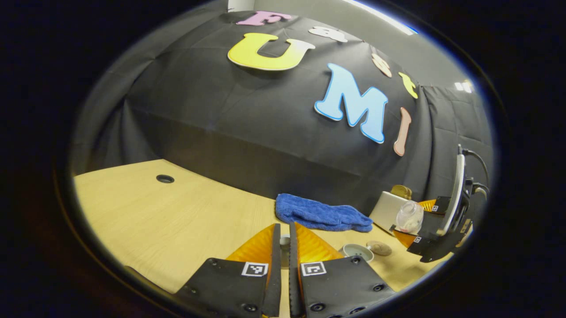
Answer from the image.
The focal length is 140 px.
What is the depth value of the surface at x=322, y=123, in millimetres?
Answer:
491 mm
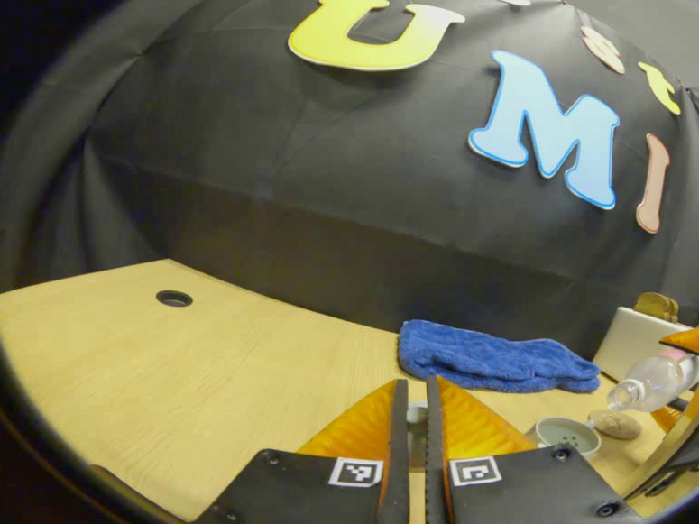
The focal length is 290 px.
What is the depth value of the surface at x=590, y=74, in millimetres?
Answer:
381 mm
